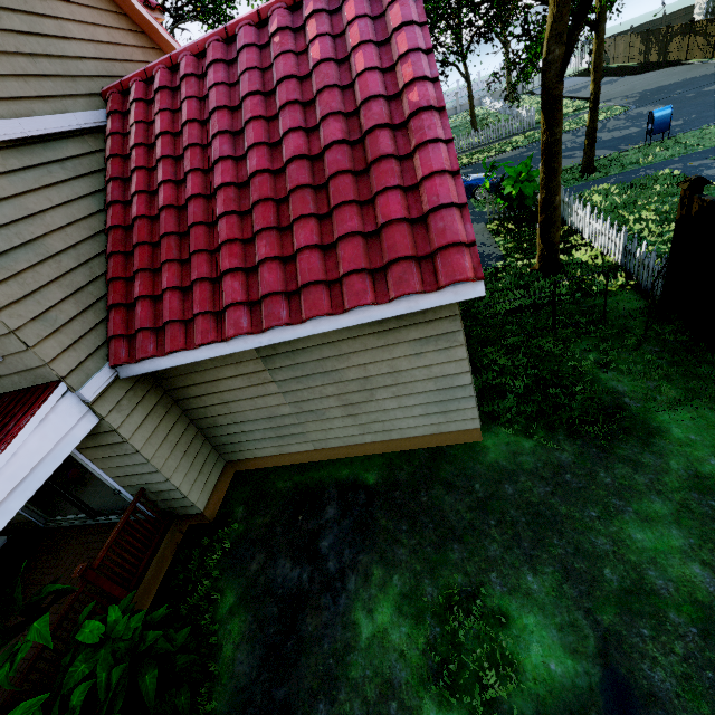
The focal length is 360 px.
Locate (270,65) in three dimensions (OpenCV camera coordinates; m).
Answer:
(-1.23, -4.16, 5.09)

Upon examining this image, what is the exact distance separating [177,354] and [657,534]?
21.2ft

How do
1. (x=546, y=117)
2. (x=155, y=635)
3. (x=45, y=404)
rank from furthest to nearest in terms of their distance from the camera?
(x=546, y=117) > (x=45, y=404) > (x=155, y=635)

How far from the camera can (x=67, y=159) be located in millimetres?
5262

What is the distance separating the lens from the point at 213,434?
675cm

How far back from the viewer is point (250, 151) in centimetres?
490

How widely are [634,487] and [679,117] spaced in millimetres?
20881

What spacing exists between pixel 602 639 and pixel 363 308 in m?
4.36

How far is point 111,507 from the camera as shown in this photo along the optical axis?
23.8 ft

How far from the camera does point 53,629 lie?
450cm

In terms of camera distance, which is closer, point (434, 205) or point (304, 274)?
point (434, 205)

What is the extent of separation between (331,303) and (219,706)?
5.12 m

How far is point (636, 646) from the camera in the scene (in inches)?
143

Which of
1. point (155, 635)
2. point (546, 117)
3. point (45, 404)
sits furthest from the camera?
point (546, 117)

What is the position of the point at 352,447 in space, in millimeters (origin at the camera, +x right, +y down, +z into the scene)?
(-93, 1665, 6617)

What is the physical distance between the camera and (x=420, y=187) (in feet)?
13.6

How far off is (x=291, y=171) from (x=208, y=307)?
6.84 feet

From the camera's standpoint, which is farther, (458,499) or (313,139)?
(458,499)

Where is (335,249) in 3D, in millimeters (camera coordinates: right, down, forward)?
(-267, -1322, 4383)

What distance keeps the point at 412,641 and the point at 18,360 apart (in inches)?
234

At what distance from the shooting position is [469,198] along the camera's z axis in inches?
645

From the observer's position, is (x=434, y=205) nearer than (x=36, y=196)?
Yes

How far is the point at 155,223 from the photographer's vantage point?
536 cm
